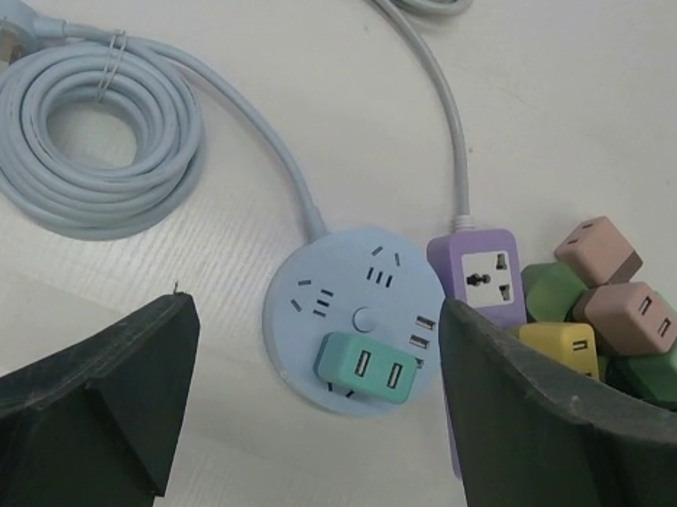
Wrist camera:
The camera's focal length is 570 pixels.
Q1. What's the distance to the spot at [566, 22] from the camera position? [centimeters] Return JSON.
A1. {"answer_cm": 43.9}

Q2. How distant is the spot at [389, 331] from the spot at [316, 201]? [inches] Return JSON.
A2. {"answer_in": 3.7}

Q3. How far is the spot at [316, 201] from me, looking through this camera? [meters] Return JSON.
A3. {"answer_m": 0.362}

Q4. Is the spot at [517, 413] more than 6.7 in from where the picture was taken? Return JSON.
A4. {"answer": false}

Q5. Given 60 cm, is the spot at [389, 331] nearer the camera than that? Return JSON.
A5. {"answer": true}

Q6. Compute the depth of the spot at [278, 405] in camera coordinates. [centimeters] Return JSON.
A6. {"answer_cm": 33.9}

